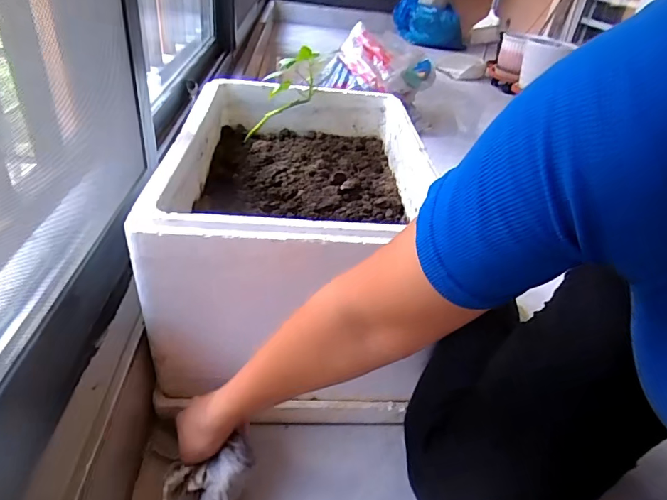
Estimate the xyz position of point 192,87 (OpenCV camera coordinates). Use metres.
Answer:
(-0.325, -0.376, 1.047)

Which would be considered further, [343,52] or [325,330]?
[343,52]

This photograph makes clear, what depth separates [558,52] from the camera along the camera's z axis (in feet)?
6.79

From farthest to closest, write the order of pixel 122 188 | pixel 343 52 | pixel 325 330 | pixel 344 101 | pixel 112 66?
pixel 343 52 > pixel 344 101 > pixel 122 188 > pixel 112 66 > pixel 325 330

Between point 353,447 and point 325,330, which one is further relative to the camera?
point 353,447

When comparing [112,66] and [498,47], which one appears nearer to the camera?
[112,66]

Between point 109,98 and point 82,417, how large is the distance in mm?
457

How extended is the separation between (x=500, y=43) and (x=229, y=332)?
97.87 inches

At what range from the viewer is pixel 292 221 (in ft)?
1.48

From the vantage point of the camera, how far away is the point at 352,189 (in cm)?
69.1

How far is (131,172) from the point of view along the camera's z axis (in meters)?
0.72

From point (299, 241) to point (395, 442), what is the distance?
1.056ft

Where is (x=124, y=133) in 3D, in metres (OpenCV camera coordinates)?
(-0.324, -0.180, 0.703)

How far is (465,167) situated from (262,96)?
628mm

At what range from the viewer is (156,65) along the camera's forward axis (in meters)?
1.12

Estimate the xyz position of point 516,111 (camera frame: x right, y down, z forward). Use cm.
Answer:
(9.7, -7.4, 24.0)

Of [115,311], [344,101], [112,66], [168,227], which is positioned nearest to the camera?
[168,227]

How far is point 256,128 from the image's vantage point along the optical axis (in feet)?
2.64

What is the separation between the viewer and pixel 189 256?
44.4 cm

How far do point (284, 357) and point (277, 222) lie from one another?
0.14 metres

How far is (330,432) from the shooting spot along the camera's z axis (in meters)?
0.60

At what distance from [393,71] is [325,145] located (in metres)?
0.80

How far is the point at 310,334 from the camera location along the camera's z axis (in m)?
0.36
